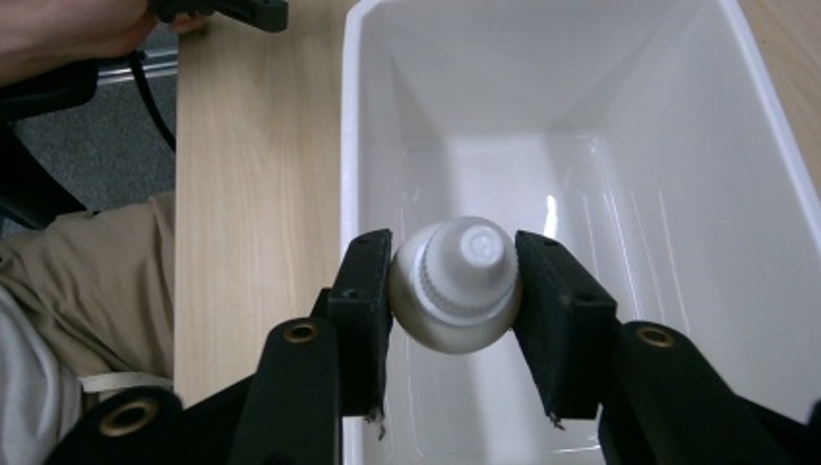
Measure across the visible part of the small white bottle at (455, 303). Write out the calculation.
Real size ≈ 2.8 cm
Opposite edges: (455, 219), (455, 353)
Apparent size = 353 - 219 = 134 px
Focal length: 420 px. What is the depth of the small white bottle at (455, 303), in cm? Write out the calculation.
Distance = focal length · real size / apparent size = 420 · 2.8 / 134 = 8.8 cm
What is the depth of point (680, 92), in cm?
22.2
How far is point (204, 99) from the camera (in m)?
0.34
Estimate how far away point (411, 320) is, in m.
0.09
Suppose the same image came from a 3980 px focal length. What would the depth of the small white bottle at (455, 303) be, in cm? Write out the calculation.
Distance = focal length · real size / apparent size = 3980 · 2.8 / 134 = 83.2 cm
